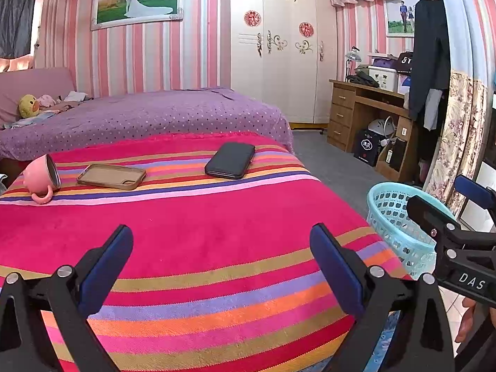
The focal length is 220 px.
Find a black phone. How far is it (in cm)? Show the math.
Position in the image: (230, 159)
Edge pixels: (211, 157), (250, 162)
Apparent size = sqrt((250 - 211)**2 + (162 - 157)**2) = 39 px
Actual size ~ 8.4 cm
Depth = focal length * actual size / apparent size = 220 * 8.4 / 39 = 47.4 cm
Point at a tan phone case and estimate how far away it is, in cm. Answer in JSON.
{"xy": [110, 176], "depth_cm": 40.7}
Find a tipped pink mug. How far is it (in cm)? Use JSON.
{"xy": [41, 178], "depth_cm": 31.2}
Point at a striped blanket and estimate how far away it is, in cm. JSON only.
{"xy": [185, 237], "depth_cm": 26.7}
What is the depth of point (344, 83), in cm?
185.4
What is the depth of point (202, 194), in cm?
36.4
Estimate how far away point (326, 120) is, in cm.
279.0
